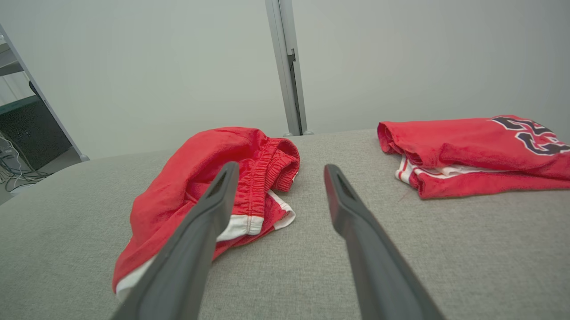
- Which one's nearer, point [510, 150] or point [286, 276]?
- point [286, 276]
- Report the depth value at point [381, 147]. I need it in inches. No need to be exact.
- 13 inches
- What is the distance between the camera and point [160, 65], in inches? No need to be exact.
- 27 inches
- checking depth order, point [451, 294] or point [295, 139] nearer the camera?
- point [451, 294]
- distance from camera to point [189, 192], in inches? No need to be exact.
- 8 inches
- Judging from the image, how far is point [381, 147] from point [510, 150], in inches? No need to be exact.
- 6 inches
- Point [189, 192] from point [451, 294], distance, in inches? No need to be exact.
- 9 inches
